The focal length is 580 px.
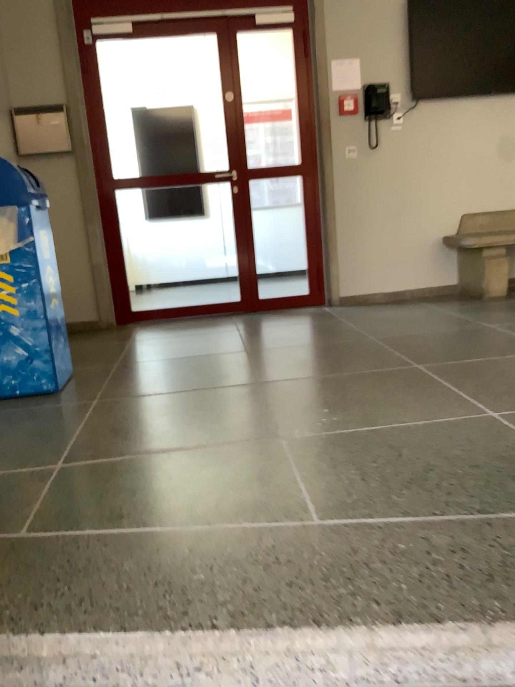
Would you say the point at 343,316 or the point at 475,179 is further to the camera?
the point at 475,179

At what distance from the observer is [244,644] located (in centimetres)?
106

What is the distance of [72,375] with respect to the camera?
2.91m

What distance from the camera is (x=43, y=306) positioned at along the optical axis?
2666 millimetres

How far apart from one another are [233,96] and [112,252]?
4.84ft

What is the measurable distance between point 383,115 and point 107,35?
2.10 m

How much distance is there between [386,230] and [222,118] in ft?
5.00

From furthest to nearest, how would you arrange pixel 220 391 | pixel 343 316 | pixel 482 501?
1. pixel 343 316
2. pixel 220 391
3. pixel 482 501

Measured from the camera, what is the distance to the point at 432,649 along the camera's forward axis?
1.04m

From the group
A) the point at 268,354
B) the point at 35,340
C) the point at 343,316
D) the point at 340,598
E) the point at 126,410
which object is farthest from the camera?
the point at 343,316

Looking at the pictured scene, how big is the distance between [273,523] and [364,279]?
3.42 m

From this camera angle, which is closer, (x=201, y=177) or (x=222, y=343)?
(x=222, y=343)

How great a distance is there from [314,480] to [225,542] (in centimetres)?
36

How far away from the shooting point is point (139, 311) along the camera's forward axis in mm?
4488

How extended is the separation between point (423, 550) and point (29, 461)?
1276 millimetres

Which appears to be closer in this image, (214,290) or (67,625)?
(67,625)

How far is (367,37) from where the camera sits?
167 inches

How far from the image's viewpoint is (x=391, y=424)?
6.35ft

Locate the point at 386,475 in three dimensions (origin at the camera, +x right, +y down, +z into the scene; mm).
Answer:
(353, 378, 1570)

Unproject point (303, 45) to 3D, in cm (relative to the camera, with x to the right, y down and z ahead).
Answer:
(35, -214, 426)

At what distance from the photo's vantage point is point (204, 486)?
5.30ft

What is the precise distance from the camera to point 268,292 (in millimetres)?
4801

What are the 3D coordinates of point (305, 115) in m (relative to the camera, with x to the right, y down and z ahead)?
(0.37, -1.67, 4.36)
